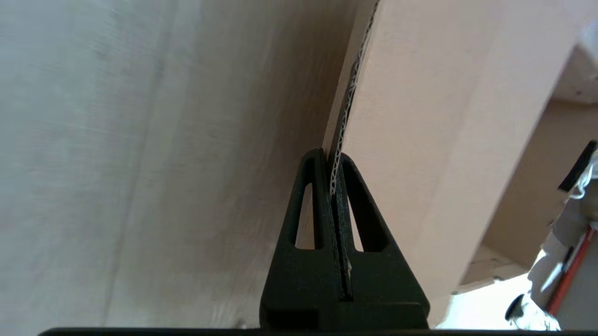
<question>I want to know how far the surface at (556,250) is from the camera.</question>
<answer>Close to 1.14 m.</answer>
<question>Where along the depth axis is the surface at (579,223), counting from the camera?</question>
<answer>1.18 m, roughly.</answer>
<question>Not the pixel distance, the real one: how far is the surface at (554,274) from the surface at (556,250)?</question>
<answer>It comes to 0.16 m.</answer>
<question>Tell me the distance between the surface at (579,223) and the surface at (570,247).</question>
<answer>Approximately 0.12 m.</answer>
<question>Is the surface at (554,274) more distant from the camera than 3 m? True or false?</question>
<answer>false</answer>
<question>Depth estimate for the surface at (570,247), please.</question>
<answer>Roughly 1.23 m from the viewpoint.</answer>
